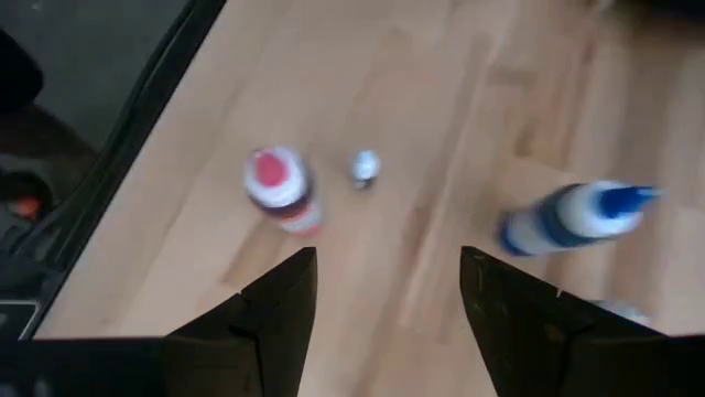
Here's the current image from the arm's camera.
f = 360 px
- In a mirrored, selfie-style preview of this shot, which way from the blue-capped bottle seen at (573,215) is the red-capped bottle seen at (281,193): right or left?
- Right
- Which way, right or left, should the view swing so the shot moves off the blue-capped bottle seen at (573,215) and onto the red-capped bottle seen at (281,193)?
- Left
